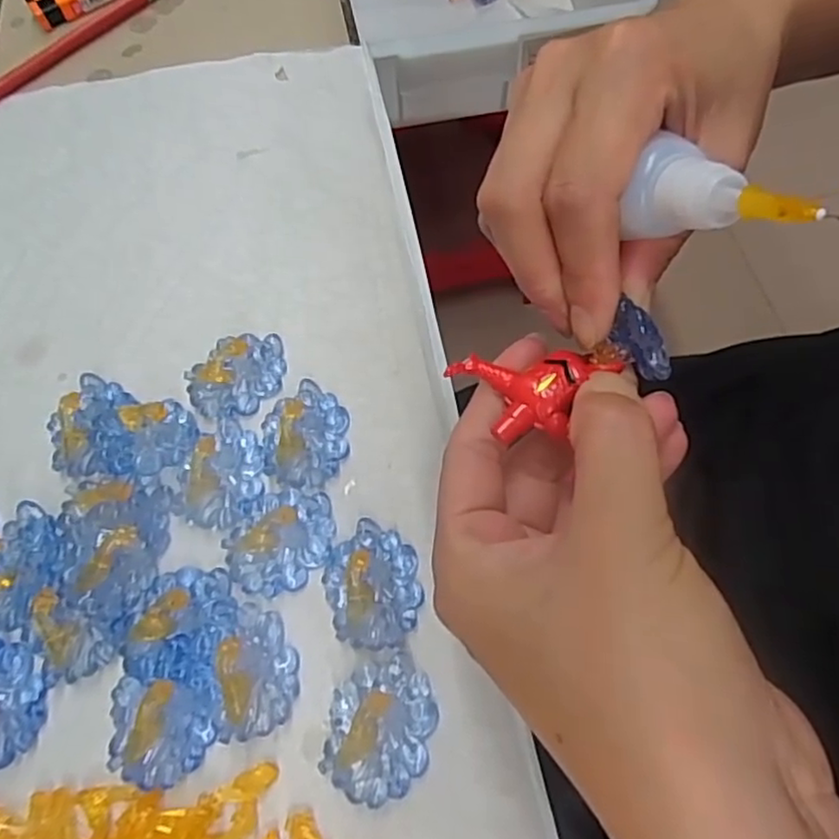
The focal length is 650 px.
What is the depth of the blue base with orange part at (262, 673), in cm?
19.7
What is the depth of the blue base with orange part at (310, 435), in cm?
23.3
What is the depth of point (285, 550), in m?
0.21
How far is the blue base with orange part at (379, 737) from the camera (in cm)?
18.7
